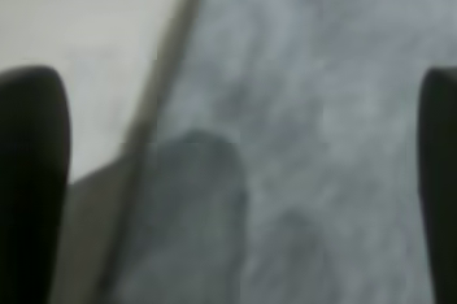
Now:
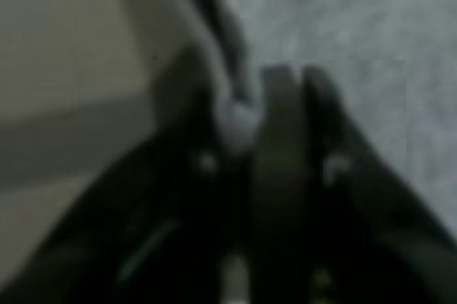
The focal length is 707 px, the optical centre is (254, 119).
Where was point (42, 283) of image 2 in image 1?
on the gripper
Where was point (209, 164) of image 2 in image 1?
on the gripper
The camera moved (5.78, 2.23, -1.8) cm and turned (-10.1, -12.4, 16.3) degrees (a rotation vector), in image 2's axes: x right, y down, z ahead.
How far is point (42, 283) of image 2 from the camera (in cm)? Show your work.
Match in image 1: it moves with the camera, so can't triangulate
Estimated depth ≈ 7.3 cm
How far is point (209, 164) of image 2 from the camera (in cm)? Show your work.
Match in image 1: it moves with the camera, so can't triangulate
Estimated depth ≈ 9.5 cm
